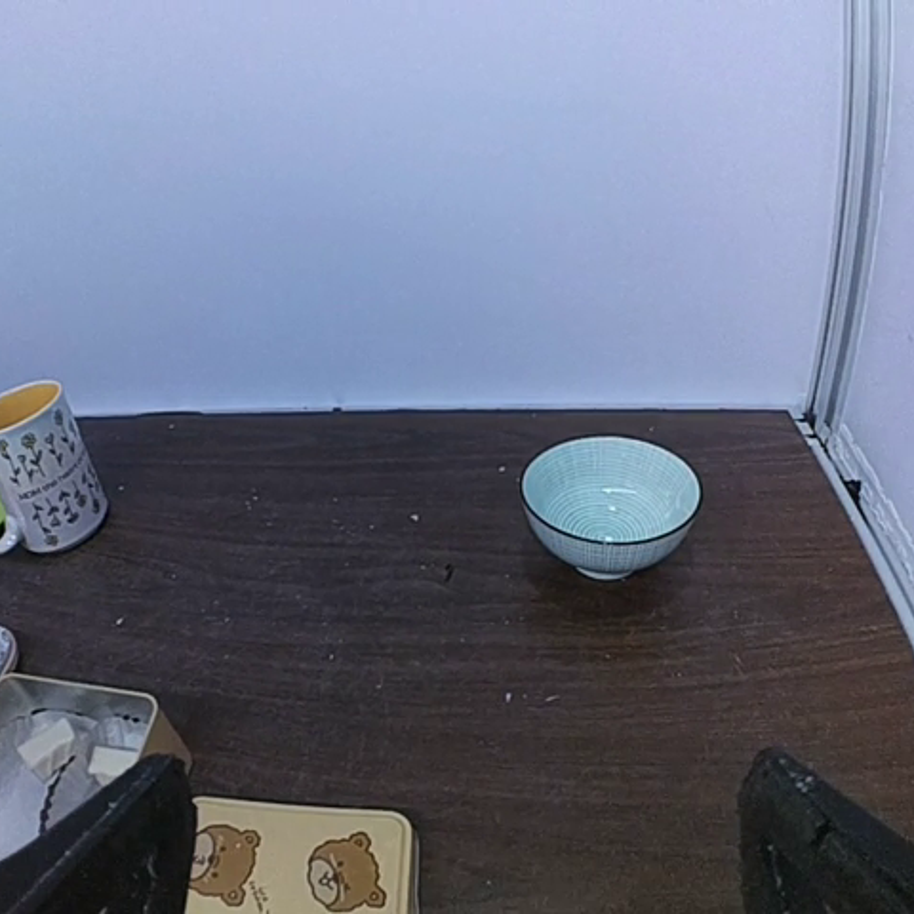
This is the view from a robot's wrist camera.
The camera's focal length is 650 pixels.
Would you disagree or agree that, from the camera's view, the mug is not on the gripper's left?
=> disagree
To remove the pale blue bowl at (610,503) from the shot by discarding one half, left or right, which half goes?
=> right
Would lifting the mug straight up in the picture leave it on the left side of the image?
=> yes
